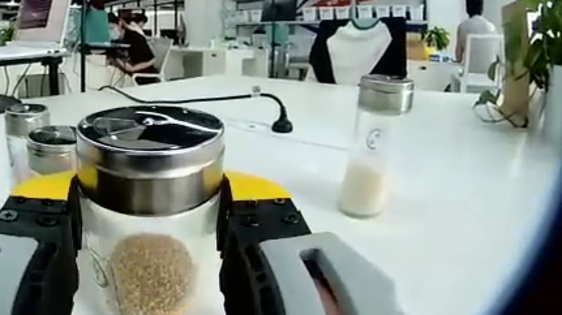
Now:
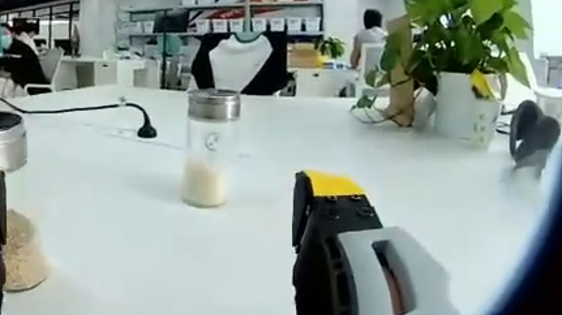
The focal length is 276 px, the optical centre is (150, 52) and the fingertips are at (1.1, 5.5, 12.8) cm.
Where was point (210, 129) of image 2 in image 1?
[376, 123]
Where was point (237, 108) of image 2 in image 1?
[410, 99]
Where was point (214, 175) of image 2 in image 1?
[378, 178]
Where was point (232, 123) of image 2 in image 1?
[403, 116]
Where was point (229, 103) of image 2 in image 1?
[405, 92]
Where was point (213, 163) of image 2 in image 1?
[376, 164]
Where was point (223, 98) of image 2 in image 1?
[399, 85]
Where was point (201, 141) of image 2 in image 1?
[364, 138]
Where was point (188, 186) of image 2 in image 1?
[347, 191]
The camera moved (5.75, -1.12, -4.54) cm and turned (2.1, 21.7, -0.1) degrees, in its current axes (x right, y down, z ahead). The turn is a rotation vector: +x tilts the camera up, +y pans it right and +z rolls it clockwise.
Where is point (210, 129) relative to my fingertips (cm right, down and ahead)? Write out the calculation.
Same point in image 1: (376, 123)
Lens distortion: too large to triangulate
Estimated depth ≈ 24.8 cm
Right of the camera ≈ 5.7 cm
Down from the camera ≈ 7.3 cm
Offset = (right, down, depth) − fingertips = (5.7, 7.3, 24.8) − (1.1, 5.5, 12.8) = (4.6, 1.8, 12.0) cm
Would the fingertips close on that exact spot? no
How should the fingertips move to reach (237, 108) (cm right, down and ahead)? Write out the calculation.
Same point in image 1: (410, 99)
Lens distortion: too large to triangulate
Estimated depth ≈ 25.4 cm
Right of the camera ≈ 8.5 cm
Down from the camera ≈ 5.5 cm
Offset = (right, down, depth) − fingertips = (8.5, 5.5, 25.4) − (1.1, 5.5, 12.8) = (7.4, 0.0, 12.6) cm
Would the fingertips close on that exact spot? no
